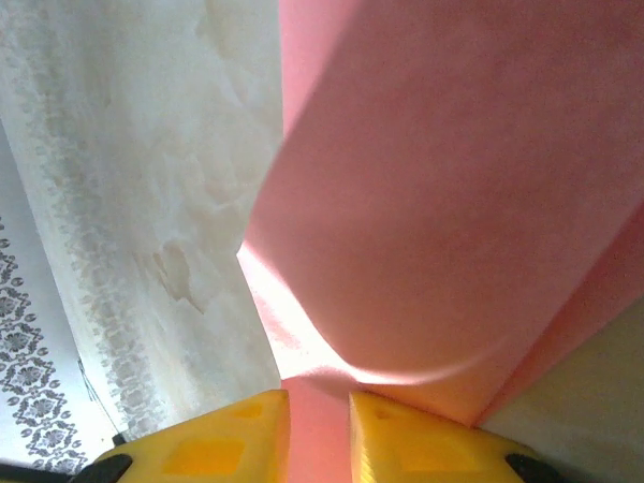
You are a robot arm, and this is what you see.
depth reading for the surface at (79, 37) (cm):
18
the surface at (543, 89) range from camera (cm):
5
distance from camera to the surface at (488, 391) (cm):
7
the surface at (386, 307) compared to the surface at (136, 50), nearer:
surface at (386, 307)
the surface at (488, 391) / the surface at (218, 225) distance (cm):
9
